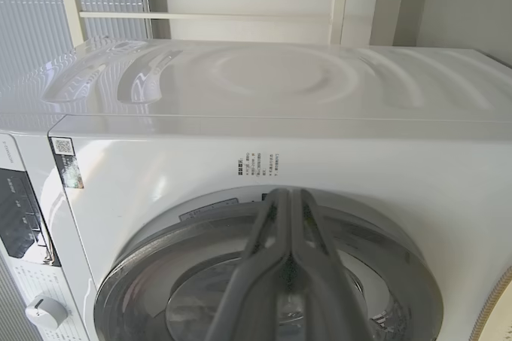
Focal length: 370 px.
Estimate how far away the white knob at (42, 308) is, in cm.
52.0
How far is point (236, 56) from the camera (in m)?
0.597
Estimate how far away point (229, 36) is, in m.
1.132
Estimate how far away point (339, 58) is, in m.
0.608
